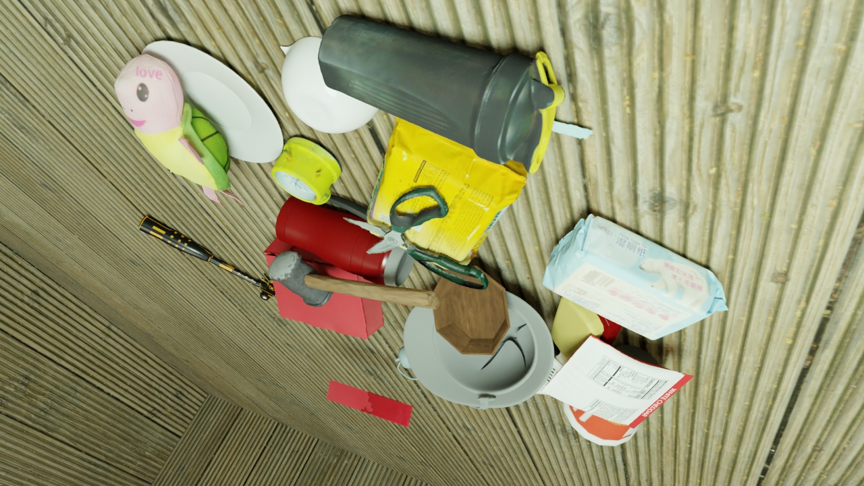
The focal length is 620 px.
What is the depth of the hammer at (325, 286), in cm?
87.0
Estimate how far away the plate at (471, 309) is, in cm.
86.2
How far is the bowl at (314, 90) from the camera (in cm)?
67.4
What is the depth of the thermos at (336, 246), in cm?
90.6
